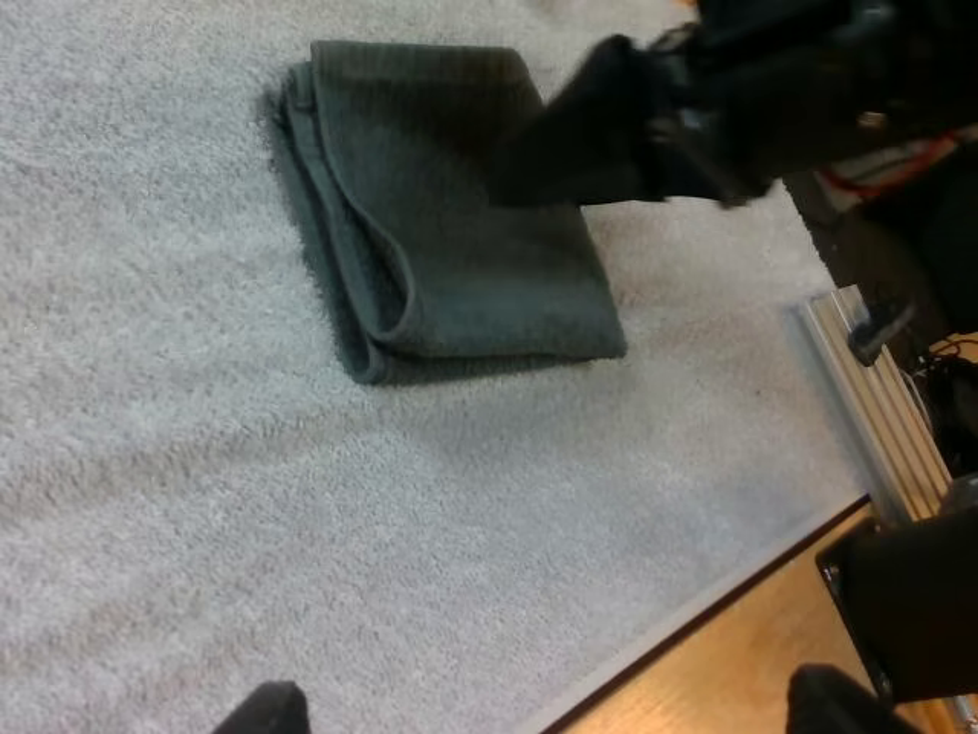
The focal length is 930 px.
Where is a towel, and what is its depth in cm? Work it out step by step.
Position in the image: (446, 283)
Edge pixels: (389, 44), (488, 372)
Span in the image = sqrt((488 - 389)**2 + (372 - 44)**2) = 343 px
Physical span ~ 14.3 cm
Distance from the camera = focal length * physical span / span in the image = 930 * 14.3 / 343 = 38.8 cm
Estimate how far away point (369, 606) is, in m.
0.320
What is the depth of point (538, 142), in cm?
33.6
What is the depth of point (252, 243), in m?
0.330
